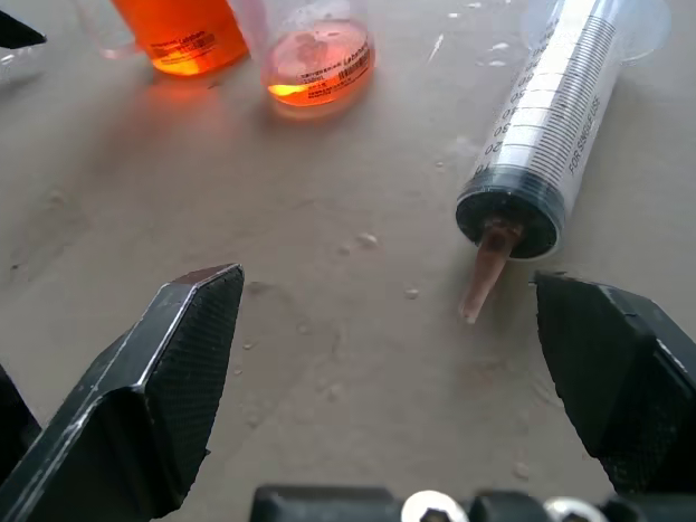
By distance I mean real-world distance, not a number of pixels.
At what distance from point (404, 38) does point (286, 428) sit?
22.7 cm

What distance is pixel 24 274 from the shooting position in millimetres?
213

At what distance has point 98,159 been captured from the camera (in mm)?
254

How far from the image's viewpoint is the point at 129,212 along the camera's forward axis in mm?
220

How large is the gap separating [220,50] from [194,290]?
0.809 feet

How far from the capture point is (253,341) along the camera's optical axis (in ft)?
0.541

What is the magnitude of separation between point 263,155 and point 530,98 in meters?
0.125

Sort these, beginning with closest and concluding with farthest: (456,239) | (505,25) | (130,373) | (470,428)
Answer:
1. (130,373)
2. (470,428)
3. (456,239)
4. (505,25)

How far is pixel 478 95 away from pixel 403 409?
156 millimetres

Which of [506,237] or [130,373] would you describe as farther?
[506,237]

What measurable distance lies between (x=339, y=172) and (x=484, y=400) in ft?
0.391

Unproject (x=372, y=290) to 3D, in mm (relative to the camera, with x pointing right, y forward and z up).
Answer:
(9, 166, -11)

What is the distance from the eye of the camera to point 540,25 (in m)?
0.241

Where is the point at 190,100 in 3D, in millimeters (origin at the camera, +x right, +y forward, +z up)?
(-96, 270, 98)

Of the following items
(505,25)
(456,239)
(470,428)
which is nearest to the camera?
(470,428)

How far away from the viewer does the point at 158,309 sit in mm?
72

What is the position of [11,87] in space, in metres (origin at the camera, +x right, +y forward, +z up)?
(-0.254, 0.331, 0.131)

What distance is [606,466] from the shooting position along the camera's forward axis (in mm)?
74

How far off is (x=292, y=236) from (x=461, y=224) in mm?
71

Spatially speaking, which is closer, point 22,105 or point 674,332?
point 674,332

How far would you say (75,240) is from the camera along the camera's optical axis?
21.8cm

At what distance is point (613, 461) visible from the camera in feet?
0.238

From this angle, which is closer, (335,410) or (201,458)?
(201,458)
